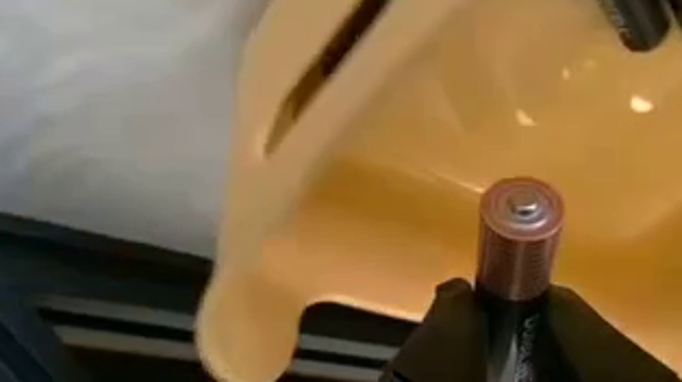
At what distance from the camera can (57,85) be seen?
0.145 meters

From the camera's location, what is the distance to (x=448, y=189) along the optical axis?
17.6 cm

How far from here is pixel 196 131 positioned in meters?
0.158

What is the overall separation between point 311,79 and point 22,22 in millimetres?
62

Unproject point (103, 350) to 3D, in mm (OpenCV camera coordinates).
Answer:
(-58, 40, 181)

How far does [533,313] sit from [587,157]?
9.7 centimetres

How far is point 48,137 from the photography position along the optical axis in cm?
15.4

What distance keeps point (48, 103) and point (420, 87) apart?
2.98 inches

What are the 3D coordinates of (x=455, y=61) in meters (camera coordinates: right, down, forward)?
(0.025, -0.028, 0.149)

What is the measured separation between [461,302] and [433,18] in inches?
1.55

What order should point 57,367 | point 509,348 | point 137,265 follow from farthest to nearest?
1. point 137,265
2. point 57,367
3. point 509,348

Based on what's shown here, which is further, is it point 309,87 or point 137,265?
point 137,265

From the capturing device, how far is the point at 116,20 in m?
0.136

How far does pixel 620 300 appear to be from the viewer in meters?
0.184

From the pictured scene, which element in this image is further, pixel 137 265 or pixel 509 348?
pixel 137 265

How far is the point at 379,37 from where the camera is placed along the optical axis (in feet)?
0.270

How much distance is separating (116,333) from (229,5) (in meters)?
0.089

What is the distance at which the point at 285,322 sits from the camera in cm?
13.3

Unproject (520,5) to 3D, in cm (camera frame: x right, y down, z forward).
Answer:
(3.7, -3.8, 14.0)

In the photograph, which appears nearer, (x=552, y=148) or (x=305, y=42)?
(x=305, y=42)

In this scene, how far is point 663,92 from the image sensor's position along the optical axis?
0.537ft

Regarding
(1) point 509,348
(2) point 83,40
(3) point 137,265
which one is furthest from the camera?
(3) point 137,265
